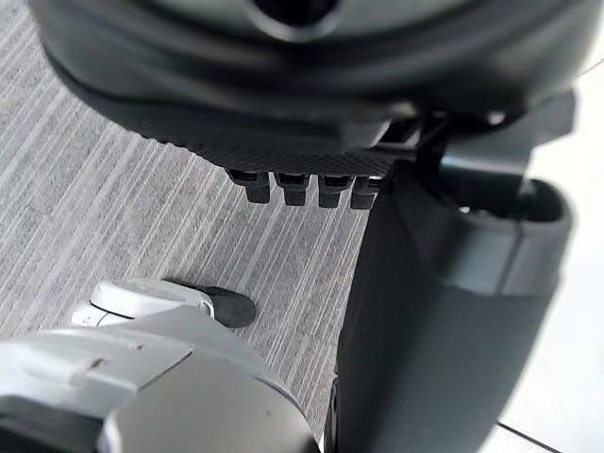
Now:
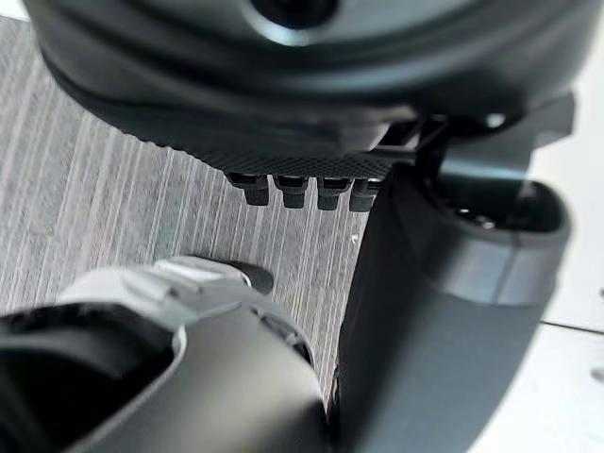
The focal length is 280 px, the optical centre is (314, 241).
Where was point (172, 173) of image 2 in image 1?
[186, 181]
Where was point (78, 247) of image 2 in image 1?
[70, 232]
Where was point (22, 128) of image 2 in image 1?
[56, 107]
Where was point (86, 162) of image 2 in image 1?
[106, 153]
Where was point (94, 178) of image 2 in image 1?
[109, 170]
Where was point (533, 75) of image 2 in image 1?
on the gripper
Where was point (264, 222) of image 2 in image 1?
[264, 251]
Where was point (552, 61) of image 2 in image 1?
on the gripper
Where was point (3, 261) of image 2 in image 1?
out of view
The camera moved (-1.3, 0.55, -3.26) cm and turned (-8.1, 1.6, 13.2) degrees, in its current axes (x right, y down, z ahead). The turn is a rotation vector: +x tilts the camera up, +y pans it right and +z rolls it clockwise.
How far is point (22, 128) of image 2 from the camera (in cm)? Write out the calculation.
Match in image 1: (56, 107)
Lens distortion: too large to triangulate
Depth ≈ 51.8 cm
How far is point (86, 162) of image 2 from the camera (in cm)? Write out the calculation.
Match in image 1: (106, 153)
Lens distortion: small
Corrected for the turn = (106, 153) rotated by (8.1, -1.6, -13.2) degrees = (64, 161)
Disparity in x = 64 - 86 = -22 px
Pixels from centre = 64 - 314 = -250 px
Depth = (focal length · move right - pixels from centre · move ahead) / disparity = (280 · (-1.3) - (-250) · (-3.26)) / (-22) = (-364 - 815) / (-22) = -1179 / (-22) = 53.6 cm
